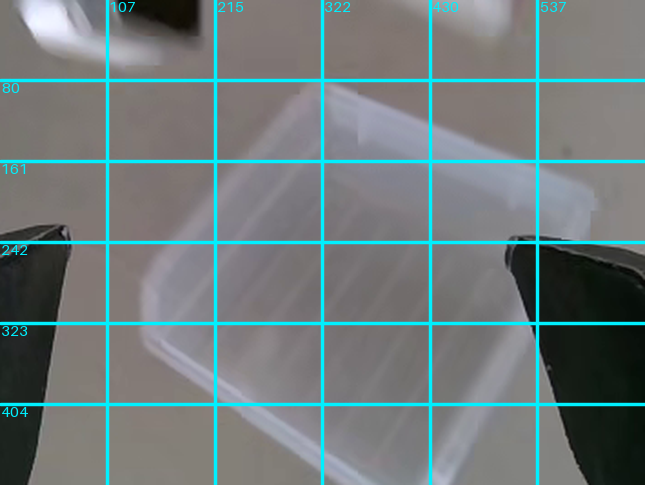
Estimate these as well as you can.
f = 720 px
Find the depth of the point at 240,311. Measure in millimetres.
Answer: 259 mm
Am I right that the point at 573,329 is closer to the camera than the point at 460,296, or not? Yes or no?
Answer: yes
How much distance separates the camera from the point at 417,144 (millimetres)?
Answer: 284 mm
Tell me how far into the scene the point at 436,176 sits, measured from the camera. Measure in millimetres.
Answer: 279 mm
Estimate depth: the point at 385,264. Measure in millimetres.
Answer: 265 mm
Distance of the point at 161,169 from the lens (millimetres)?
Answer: 291 mm
